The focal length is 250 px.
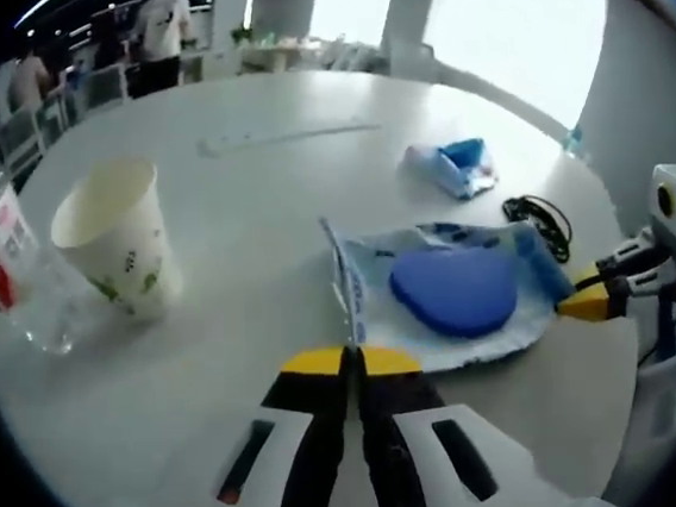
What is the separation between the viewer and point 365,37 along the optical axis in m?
2.335

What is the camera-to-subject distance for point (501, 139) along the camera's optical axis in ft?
1.772

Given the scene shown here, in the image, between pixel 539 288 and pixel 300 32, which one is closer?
pixel 539 288

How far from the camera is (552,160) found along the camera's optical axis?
593 millimetres

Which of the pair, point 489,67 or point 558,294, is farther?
point 489,67

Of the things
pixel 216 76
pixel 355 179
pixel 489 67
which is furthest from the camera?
pixel 216 76

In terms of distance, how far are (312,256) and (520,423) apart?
19.0 centimetres

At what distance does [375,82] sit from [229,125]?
2.183 feet

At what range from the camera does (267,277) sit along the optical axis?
16.2 cm

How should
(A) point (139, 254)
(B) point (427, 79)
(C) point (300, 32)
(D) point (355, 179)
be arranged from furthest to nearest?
(C) point (300, 32) > (B) point (427, 79) > (D) point (355, 179) > (A) point (139, 254)

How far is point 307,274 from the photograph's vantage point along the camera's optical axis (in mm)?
168

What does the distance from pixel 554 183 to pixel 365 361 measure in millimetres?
615

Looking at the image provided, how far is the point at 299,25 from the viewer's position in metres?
3.011

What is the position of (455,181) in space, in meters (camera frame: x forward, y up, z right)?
(0.264, 0.083, 0.137)

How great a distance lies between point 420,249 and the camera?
183 mm

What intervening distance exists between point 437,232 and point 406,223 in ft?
0.097

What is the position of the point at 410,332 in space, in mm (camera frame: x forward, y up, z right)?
(138, -47, 42)

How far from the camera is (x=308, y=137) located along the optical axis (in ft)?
1.044

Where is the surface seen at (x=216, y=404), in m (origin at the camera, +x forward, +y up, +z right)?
(0.103, -0.078, -0.063)

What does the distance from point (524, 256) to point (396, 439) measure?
195 millimetres

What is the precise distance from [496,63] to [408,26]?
1.092m

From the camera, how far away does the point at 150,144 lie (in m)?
0.274

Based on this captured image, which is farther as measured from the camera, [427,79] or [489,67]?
[489,67]
